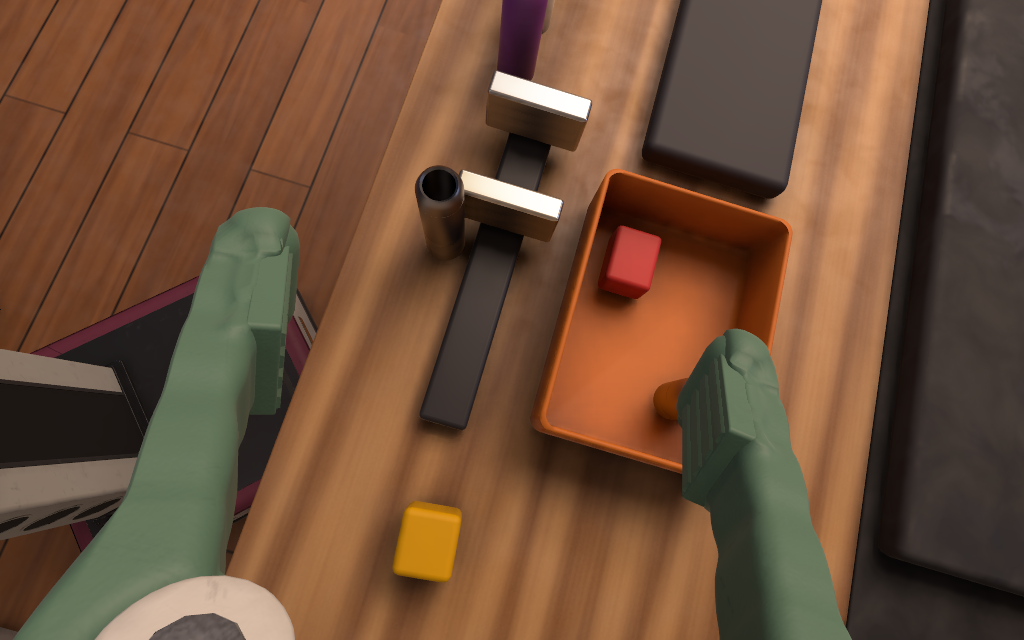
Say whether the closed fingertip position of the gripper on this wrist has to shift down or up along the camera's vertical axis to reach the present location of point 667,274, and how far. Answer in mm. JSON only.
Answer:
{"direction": "up", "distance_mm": 36}

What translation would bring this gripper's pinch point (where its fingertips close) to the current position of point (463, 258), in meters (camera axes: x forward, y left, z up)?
(0.282, 0.036, 0.048)

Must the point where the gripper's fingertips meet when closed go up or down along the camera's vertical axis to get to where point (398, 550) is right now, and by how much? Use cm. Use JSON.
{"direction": "down", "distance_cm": 14.6}

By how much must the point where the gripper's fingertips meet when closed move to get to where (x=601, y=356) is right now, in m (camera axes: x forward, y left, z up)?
(0.271, -0.070, -0.028)

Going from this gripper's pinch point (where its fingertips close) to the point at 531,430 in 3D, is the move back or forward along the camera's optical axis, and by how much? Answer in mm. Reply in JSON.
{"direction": "forward", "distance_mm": 260}

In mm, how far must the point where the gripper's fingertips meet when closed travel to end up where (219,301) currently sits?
65

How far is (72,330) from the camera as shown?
42.90 inches

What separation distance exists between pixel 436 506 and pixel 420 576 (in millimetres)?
45

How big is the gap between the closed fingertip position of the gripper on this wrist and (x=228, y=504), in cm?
7.8

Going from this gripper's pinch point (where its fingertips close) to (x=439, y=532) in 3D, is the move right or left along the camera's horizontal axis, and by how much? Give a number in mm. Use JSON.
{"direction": "left", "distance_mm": 45}

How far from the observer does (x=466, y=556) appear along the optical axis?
0.374 metres

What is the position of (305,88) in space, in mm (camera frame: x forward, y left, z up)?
(1239, 479, 537)

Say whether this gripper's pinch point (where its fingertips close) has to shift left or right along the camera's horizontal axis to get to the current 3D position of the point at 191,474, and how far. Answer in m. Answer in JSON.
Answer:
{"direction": "left", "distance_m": 0.038}

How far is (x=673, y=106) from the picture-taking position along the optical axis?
1.416 feet

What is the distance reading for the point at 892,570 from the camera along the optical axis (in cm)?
39.4

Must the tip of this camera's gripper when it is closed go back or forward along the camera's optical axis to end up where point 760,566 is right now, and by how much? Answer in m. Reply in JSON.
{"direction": "back", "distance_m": 0.053}

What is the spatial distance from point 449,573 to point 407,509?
4.8cm

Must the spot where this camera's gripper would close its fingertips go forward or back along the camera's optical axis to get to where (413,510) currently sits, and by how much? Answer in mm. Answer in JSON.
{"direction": "forward", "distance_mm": 207}

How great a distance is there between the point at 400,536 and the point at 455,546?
1.40 inches

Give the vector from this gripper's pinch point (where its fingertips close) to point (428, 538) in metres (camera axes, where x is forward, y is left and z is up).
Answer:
(0.203, 0.051, -0.139)
